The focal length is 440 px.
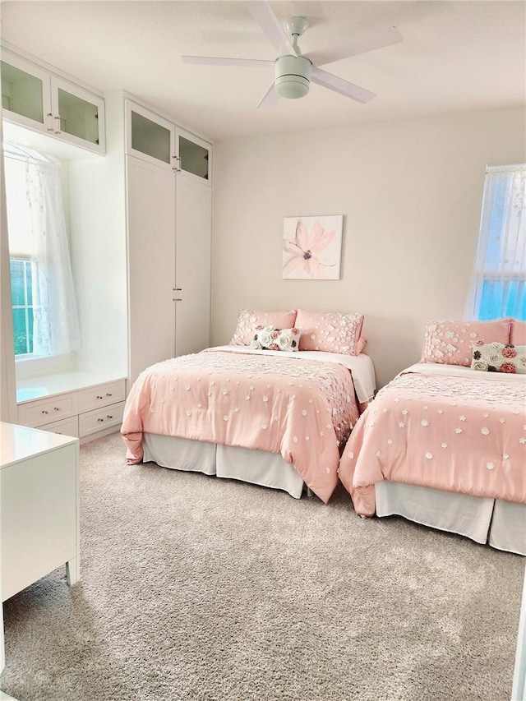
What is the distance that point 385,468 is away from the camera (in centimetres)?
217

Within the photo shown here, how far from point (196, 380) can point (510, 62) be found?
2.71 meters

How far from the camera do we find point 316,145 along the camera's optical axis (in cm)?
400

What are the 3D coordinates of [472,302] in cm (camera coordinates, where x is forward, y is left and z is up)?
(357, -171, 40)

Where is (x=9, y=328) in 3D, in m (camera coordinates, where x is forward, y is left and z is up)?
(2.44, 1.41, 0.12)

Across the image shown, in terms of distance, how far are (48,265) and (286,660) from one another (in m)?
3.12

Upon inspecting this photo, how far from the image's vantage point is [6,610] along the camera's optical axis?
5.13 ft

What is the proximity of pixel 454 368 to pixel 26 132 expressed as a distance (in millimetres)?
3260

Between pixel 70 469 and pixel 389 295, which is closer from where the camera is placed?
pixel 70 469

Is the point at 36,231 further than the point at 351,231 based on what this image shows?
No

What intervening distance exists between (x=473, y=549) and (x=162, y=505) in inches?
60.8

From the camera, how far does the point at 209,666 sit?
135 centimetres

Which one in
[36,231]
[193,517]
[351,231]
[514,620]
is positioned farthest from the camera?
[351,231]

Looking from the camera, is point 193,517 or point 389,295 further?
point 389,295

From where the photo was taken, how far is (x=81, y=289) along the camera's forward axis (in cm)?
362

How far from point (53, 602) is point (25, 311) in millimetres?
2374

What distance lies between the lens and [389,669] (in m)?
1.36

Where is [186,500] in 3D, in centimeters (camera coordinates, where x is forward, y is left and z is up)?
(241, 42, -82)

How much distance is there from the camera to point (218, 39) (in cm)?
250

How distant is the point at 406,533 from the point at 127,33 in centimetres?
307

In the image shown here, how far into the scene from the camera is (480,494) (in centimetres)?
198

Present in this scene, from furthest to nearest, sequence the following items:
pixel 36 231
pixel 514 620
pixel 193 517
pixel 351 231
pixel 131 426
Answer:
pixel 351 231 > pixel 36 231 > pixel 131 426 > pixel 193 517 > pixel 514 620

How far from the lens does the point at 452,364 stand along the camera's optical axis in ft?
10.4
